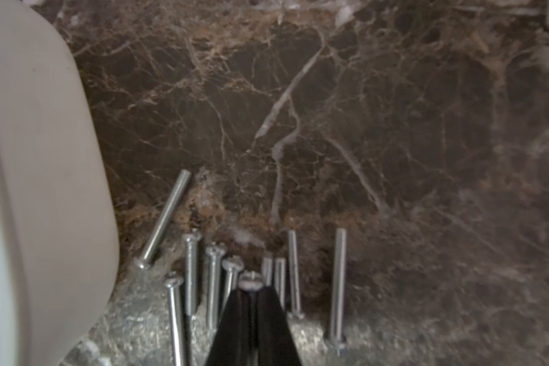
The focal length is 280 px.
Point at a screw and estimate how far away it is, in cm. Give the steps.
Location: (143, 260)
Edges: (140, 267), (190, 172)
Apparent span = √((190 − 140)² + (267 − 172)²) = 107 px
True span ≈ 4.3 cm
Distance = focal length × true span / apparent span = 280 × 4.3 / 107 = 11.3 cm
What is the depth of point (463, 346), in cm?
11.1
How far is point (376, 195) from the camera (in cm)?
11.6
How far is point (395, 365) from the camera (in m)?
0.114
